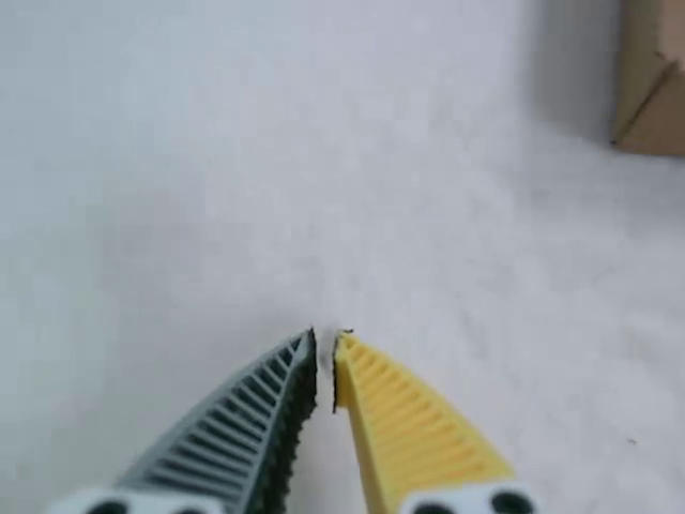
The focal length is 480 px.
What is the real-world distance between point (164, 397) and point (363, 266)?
0.083 meters

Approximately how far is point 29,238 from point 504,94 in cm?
20.0

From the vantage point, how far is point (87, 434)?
16.5 cm

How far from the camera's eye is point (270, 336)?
0.171 m

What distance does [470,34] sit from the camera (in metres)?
0.210

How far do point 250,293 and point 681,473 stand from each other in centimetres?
15.1

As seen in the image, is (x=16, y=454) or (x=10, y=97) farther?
(x=10, y=97)

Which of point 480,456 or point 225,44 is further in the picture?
point 225,44

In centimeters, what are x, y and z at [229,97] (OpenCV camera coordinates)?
(-4.9, -6.9, 20.9)

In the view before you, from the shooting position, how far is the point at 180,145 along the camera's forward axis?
0.665ft

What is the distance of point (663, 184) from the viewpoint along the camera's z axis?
0.592 ft

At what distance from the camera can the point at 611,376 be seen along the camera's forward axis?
0.519 feet

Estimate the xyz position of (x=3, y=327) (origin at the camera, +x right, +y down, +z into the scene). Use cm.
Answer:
(-12.7, 2.6, 18.1)

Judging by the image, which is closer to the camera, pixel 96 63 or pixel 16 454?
pixel 16 454

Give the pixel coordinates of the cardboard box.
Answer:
(653, 86)

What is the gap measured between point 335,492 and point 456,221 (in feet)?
0.336

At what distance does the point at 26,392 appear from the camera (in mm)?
172

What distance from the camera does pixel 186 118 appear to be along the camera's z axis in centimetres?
20.7
